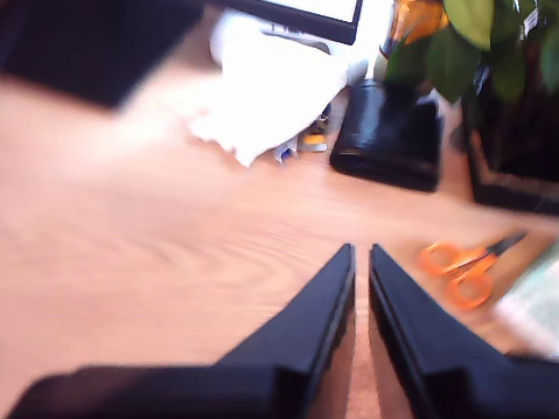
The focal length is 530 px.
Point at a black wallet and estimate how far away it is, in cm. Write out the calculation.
Pixel: (388, 142)
Opposite edges: (343, 123), (440, 145)
Span in the image = sqrt((440 - 343)**2 + (145 - 123)**2) = 99 px
True span ~ 8.7 cm
Depth = focal length * true span / span in the image = 530 * 8.7 / 99 = 46.6 cm
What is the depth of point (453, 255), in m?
0.410
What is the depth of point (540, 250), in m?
0.428
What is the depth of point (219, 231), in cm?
39.9
